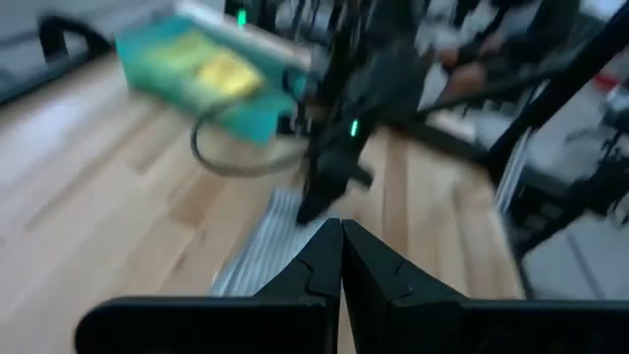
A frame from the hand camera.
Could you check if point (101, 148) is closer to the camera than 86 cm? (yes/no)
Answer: yes
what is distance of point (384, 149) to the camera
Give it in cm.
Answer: I'd estimate 61 cm.
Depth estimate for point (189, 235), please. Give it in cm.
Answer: Close to 36 cm.
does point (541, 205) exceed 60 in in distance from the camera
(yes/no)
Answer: no
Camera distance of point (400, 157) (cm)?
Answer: Point (400, 157) sits about 61 cm away.
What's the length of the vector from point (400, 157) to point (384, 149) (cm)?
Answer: Roughly 3 cm.
